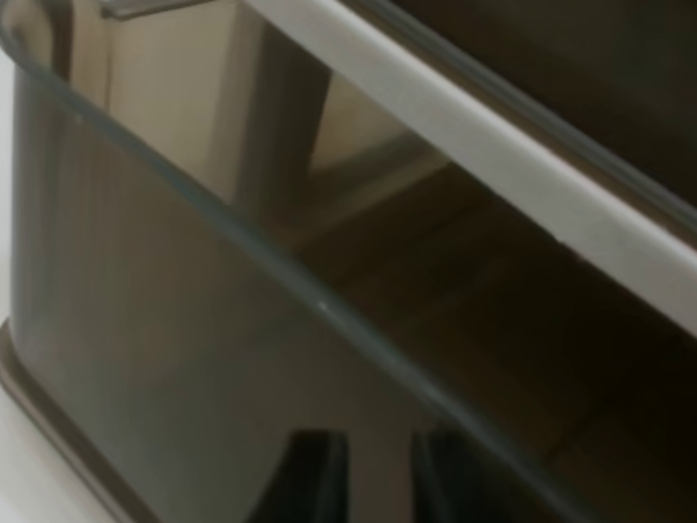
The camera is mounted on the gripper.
The distance between the camera and pixel <328, 445> comes out to 11.3 centimeters.
The photo places pixel <627, 124> at a depth of 13.2 centimeters.
The real-world distance between pixel <590, 217> and pixel <523, 21> is approximately 2.9 centimeters.
Pixel <456, 92> appears at a camera distance of 14.1 centimeters.
Pixel <590, 217> is at a depth of 13.3 centimeters.
